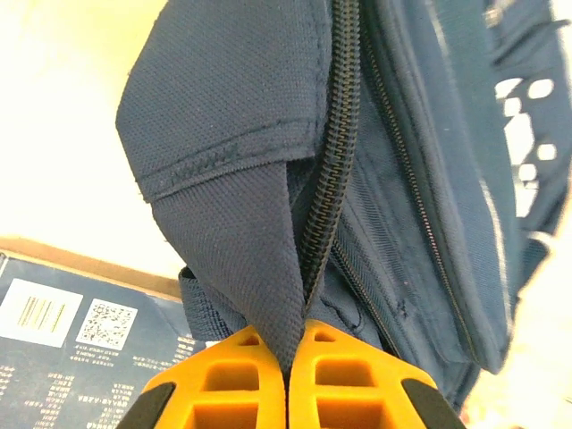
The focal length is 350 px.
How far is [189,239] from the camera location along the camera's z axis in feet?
0.257

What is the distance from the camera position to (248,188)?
7.3 centimetres

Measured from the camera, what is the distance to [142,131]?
0.259 feet

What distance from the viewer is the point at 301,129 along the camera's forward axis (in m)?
0.075

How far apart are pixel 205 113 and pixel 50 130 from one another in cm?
16.1

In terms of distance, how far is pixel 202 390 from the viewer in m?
0.062

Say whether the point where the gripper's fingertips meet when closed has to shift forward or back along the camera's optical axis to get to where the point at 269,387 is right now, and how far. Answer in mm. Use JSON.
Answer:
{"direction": "back", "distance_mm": 32}

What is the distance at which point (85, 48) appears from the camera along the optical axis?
195 mm

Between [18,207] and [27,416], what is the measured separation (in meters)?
0.112

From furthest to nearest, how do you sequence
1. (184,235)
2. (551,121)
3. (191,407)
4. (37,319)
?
(551,121)
(37,319)
(184,235)
(191,407)

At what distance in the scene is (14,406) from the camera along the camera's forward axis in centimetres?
18.4

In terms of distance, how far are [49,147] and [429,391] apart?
0.213 metres

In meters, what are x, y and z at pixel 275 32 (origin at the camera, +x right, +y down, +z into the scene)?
(-0.001, -0.040, 0.076)

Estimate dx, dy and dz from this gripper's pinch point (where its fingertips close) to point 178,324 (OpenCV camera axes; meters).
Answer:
(-0.067, 0.037, 0.126)

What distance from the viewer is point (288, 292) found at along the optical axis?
0.234 ft

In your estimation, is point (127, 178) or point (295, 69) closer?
point (295, 69)

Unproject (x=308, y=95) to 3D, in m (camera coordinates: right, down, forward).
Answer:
(0.006, -0.026, 0.076)

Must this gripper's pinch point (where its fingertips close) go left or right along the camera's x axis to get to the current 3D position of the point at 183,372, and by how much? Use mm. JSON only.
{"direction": "left", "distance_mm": 20}

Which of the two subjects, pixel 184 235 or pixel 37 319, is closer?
pixel 184 235

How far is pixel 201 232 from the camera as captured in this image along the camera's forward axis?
76 millimetres

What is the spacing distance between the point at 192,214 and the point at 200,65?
3.3 centimetres

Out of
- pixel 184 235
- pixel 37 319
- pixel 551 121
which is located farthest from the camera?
pixel 551 121

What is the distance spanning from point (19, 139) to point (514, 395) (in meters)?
0.573

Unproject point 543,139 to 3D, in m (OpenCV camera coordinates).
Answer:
(0.277, -0.077, 0.365)

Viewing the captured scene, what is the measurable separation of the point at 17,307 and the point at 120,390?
7.4cm

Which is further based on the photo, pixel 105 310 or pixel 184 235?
pixel 105 310

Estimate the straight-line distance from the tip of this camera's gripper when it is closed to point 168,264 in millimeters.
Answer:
151
